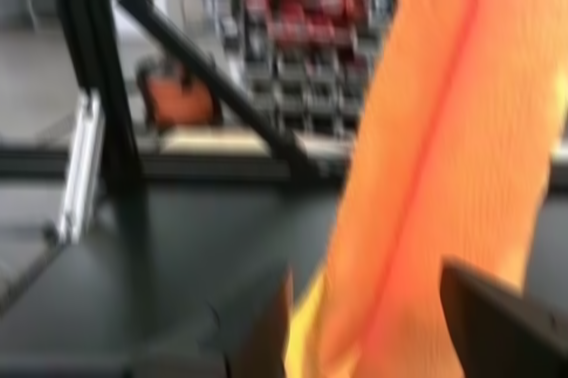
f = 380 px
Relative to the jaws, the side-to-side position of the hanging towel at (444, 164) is 3 cm to the right.
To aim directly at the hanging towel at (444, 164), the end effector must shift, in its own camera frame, up.
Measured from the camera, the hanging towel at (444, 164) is 12 cm away.
